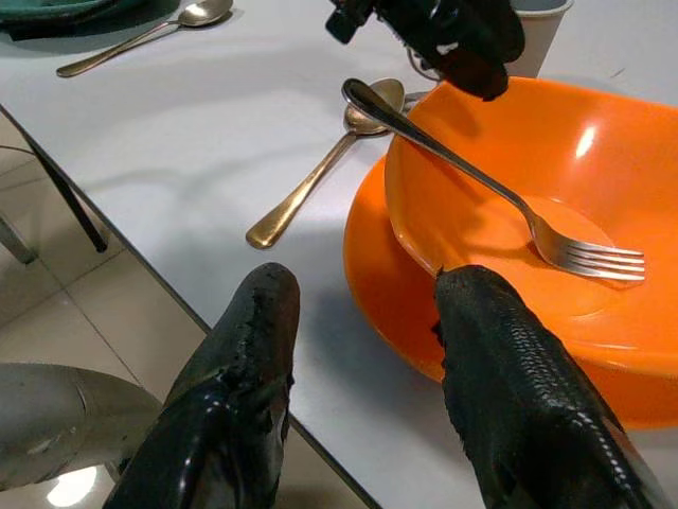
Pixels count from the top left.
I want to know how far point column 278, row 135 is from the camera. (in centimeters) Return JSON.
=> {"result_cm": 32.8}
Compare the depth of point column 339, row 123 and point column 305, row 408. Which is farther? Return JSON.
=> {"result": "point column 339, row 123"}
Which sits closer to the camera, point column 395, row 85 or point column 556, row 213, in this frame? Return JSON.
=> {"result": "point column 556, row 213"}
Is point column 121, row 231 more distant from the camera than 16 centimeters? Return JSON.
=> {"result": true}
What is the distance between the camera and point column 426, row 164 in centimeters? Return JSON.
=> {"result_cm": 24.0}
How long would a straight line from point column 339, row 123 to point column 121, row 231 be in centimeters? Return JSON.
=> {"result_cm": 17.6}
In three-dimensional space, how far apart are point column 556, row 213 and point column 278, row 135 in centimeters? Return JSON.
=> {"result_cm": 20.0}
